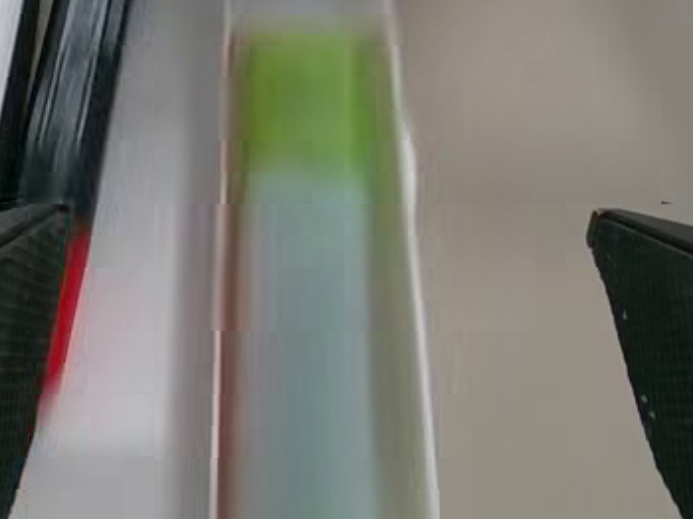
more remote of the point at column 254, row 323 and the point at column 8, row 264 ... The point at column 254, row 323.
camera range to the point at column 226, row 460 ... 17cm.
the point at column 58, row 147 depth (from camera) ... 18cm.
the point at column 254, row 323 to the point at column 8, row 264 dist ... 11cm.
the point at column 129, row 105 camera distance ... 20cm.
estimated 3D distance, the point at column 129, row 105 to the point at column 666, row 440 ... 16cm.
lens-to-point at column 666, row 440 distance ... 9cm.
